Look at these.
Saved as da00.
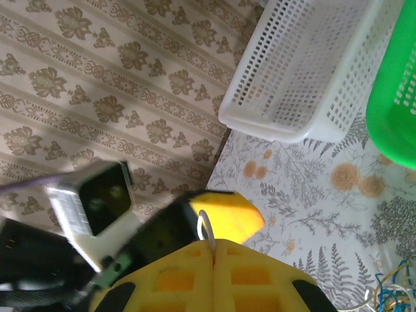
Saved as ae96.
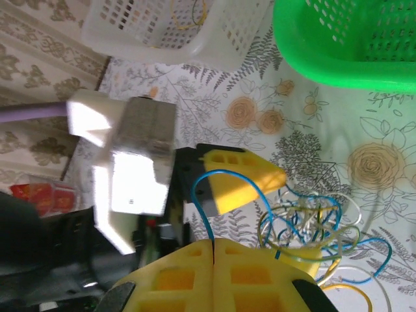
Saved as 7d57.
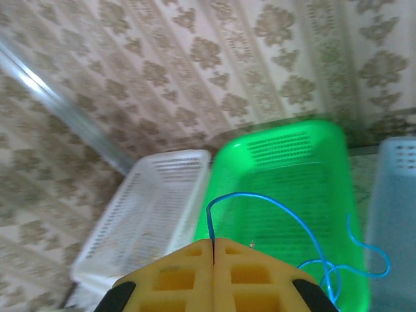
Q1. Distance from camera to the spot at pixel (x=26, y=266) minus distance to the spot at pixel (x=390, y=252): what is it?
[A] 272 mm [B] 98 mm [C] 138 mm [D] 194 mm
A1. A

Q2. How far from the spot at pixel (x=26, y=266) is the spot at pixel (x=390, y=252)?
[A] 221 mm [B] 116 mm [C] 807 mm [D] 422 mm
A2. C

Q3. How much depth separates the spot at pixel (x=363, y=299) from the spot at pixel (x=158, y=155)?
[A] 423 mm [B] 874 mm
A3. A

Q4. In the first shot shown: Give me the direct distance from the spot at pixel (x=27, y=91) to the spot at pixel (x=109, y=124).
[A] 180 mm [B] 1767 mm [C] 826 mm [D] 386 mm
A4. A

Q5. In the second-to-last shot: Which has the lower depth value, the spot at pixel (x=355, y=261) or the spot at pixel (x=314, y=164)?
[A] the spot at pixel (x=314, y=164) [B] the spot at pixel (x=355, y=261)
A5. B

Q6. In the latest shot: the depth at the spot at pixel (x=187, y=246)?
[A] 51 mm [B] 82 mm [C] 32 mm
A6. B

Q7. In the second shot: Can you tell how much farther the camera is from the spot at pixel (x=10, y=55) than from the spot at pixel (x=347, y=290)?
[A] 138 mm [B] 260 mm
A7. B

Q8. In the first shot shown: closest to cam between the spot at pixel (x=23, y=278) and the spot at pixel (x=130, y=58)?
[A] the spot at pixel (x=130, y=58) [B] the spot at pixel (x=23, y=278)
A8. B

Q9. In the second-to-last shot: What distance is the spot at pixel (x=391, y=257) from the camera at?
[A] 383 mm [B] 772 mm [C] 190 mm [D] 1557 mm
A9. C

